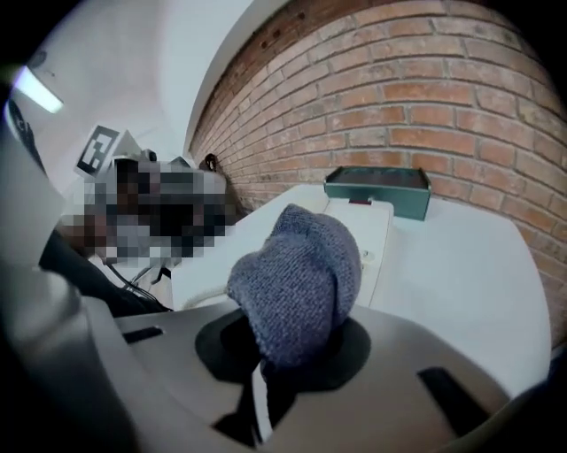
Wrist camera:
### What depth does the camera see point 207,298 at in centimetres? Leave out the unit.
21.2

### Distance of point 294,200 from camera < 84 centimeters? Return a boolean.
true

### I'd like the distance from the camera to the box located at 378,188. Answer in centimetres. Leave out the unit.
24.6

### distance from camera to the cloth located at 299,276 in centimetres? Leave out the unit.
6.1

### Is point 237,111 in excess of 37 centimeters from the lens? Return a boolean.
true

